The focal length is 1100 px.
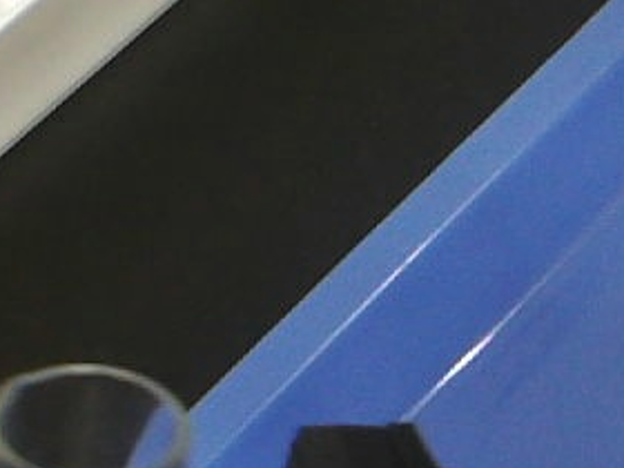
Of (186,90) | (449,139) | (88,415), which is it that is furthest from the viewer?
(186,90)

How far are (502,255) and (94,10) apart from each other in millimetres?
166

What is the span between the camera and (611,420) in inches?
9.82

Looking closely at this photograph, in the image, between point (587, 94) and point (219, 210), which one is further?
point (219, 210)

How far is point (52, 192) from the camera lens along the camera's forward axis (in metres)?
0.344

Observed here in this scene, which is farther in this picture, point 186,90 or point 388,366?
point 186,90

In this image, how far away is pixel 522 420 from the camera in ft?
0.831

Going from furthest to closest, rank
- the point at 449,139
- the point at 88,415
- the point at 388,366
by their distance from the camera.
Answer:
the point at 449,139, the point at 388,366, the point at 88,415

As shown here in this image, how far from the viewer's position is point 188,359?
28.9cm

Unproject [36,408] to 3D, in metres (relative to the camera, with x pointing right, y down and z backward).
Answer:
(-0.027, 0.018, -0.107)

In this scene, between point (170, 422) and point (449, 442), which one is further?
point (449, 442)

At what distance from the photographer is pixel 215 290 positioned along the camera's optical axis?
0.991 feet

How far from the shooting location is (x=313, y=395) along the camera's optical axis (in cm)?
24.2

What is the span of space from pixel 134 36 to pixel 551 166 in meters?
0.170

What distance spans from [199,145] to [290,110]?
30mm

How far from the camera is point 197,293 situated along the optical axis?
303mm

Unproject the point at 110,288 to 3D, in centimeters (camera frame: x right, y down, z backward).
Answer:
(-5.8, 1.6, -31.3)

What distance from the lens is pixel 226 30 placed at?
1.215ft

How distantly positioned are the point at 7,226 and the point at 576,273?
17.1 cm

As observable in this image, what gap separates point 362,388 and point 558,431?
0.042 metres

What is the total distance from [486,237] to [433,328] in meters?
0.024

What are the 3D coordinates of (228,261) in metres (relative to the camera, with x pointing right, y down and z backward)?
(-0.023, 0.008, -0.307)

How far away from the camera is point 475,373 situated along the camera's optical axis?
262 millimetres
